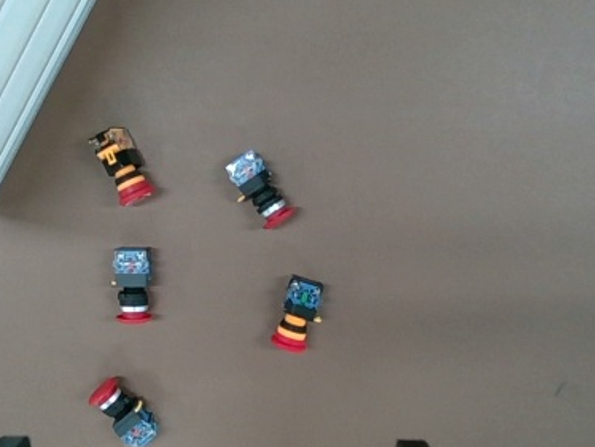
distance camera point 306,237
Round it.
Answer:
0.65 meters
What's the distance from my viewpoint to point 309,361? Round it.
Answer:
0.67 meters
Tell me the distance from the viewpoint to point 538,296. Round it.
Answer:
0.68 meters
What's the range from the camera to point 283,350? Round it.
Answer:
0.67 meters
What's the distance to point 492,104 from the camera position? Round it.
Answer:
0.65 meters
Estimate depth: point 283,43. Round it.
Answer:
0.63 meters
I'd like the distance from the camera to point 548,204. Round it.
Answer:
0.67 meters
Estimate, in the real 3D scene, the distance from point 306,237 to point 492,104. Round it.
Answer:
0.23 meters
